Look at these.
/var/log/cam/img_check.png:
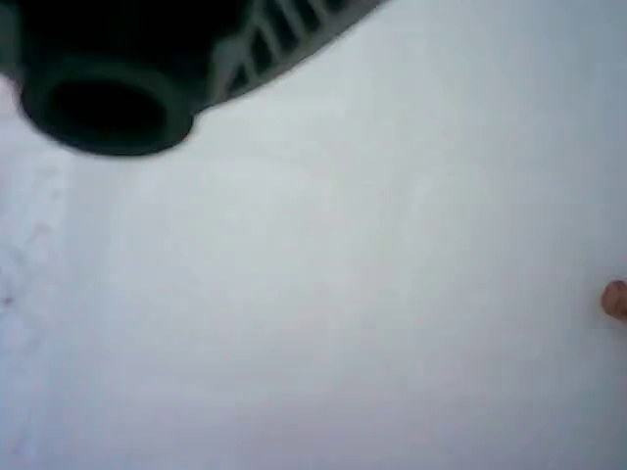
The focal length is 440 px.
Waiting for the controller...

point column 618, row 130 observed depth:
0.235 meters
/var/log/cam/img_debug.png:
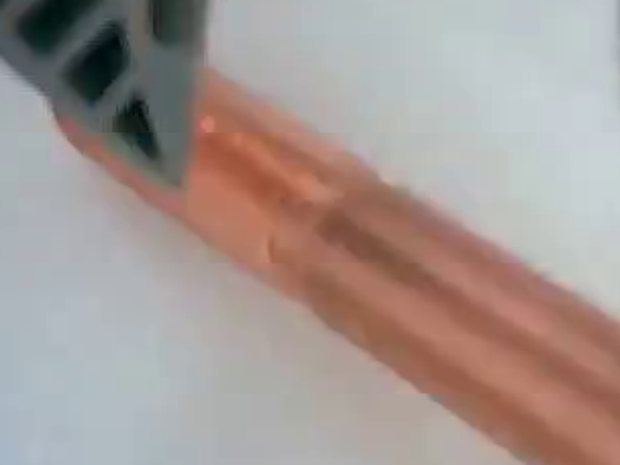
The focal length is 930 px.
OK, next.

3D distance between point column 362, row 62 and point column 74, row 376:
0.057 meters
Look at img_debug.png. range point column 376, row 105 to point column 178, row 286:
0.035 meters
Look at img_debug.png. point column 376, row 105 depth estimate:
0.119 meters
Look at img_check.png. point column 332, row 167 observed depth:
0.237 meters
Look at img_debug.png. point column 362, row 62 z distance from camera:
0.117 meters
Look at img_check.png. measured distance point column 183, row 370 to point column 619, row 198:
0.256 meters
